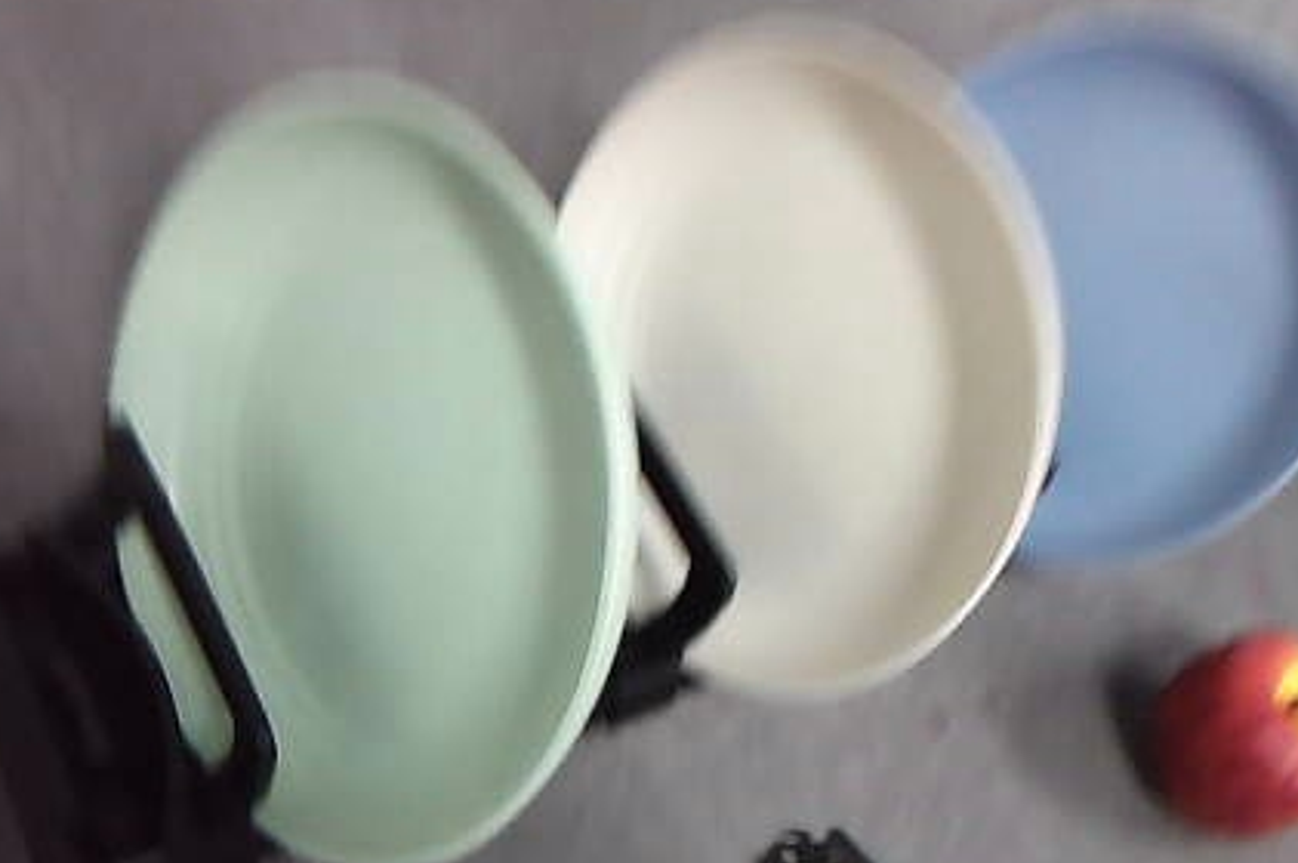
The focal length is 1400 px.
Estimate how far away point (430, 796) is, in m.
0.343
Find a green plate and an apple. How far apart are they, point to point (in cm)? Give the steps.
Green plate: pixel (380, 417), depth ≈ 35.6 cm
Apple: pixel (1265, 732), depth ≈ 48.6 cm
Offset across the image ≈ 28.2 cm
Depth offset = 48.6 - 35.6 = 13.0 cm
Distance = √(offset across the image² + depth offset²) = √(28.2² + 13.0²) = 31.1 cm
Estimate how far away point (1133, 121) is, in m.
0.510
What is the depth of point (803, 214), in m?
0.433
